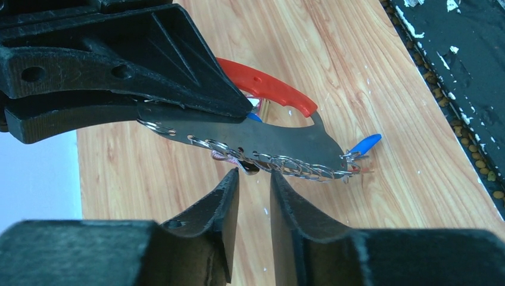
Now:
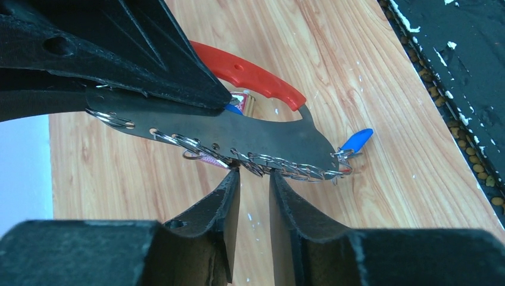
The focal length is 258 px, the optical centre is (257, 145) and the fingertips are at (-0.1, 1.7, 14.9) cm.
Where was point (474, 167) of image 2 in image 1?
[476, 163]
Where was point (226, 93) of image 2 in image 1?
[248, 103]
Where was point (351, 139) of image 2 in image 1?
[361, 143]
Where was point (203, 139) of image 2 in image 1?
[230, 143]
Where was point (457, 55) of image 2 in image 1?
[459, 59]
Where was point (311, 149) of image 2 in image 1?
[322, 151]
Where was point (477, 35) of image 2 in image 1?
[478, 40]
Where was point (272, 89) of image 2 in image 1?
[287, 98]
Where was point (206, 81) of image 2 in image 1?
[231, 94]
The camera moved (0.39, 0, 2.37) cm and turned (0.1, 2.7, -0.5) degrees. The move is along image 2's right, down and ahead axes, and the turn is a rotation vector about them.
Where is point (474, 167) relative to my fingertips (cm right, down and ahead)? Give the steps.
Match in image 1: (476, 163)
Lens distortion: small
Corrected for the turn = (476, 163) rotated by (-0.1, -2.7, 0.5) degrees = (456, 165)
Disparity in x = 456 − 474 = -18 px
Pixels from centre = 456 − 257 = 199 px
Depth = (focal length × move right − pixels from centre × move ahead) ÷ disparity = (258 × 0.39 − 199 × 2.37) ÷ (-18) = (100.62 − 471.63) ÷ (-18) = -371.01 ÷ (-18) = 20.6 cm
Right of the camera ≈ 17.6 cm
Down from the camera ≈ 1.8 cm
From the fingertips = (right, down, depth) − fingertips = (17.6, 1.8, 20.6) − (-0.1, 1.7, 14.9) = (17.7, 0.1, 5.7) cm
Is that point where the fingertips would close? no
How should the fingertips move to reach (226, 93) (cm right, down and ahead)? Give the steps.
Match in image 1: (248, 103)
Lens distortion: small
Corrected for the turn = (248, 103) rotated by (-0.1, -2.7, 0.5) degrees = (236, 103)
Disparity in x = 236 − 226 = 10 px
Pixels from centre = 236 − 257 = -21 px
Depth = (focal length × move right − pixels from centre × move ahead) ÷ disparity = (258 × 0.39 − (-21) × 2.37) ÷ 10 = (100.62 − (-49.77)) ÷ 10 = 150.39 ÷ 10 = 15.0 cm
Right of the camera = (x − centre x) × depth ÷ focal length = (226 − 257) × 15.0 ÷ 258 = -1.8 cm
Down from the camera = (y − centre y) × depth ÷ focal length = (93 − 145) × 15.0 ÷ 258 = -3.0 cm
From the fingertips = (right, down, depth) − fingertips = (-1.8, -3.0, 15.0) − (-0.1, 1.7, 14.9) = (-1.7, -4.7, 0.1) cm
Is that point where the fingertips would close? no
